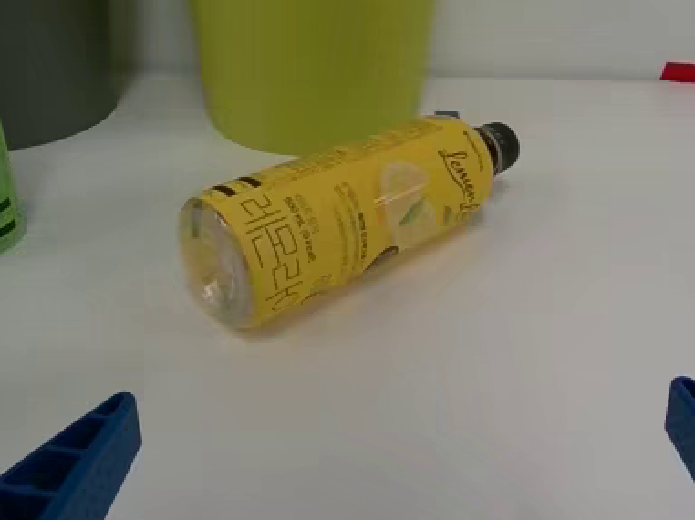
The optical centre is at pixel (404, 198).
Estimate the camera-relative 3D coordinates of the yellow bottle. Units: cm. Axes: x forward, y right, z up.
31.8, -2.8, -0.9
